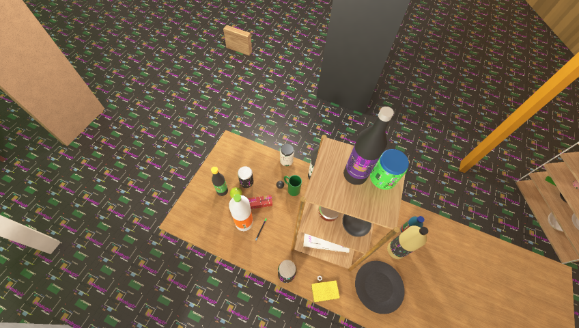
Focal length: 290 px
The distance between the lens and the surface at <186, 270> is 205 centimeters.
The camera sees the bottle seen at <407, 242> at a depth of 122 centimeters.
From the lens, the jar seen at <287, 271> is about 123 centimeters away.
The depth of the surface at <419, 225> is 134 centimeters.
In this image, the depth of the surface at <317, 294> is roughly 129 centimeters.
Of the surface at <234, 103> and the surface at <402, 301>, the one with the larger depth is the surface at <234, 103>.
